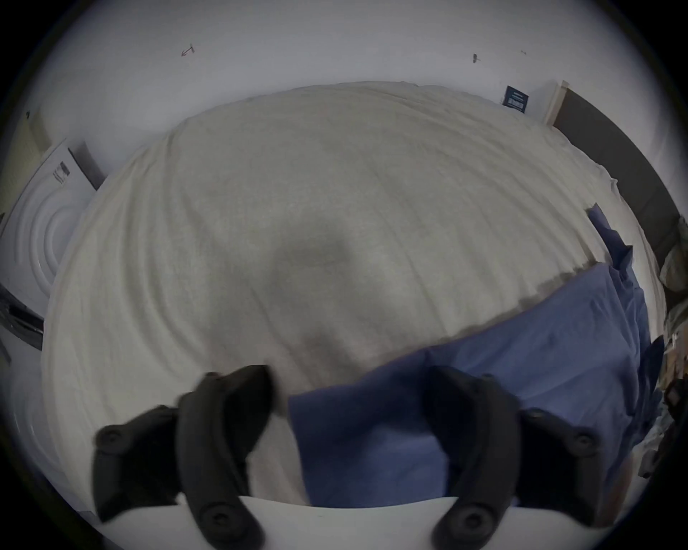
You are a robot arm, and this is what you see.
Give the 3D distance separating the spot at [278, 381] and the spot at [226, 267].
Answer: 0.083 m
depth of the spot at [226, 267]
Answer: 0.125 m
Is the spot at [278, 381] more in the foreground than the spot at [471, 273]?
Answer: yes
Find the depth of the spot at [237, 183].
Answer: 0.168 m
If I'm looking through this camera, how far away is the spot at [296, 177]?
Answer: 0.166 m
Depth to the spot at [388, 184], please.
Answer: 0.159 m
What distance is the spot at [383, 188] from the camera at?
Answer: 0.156 m
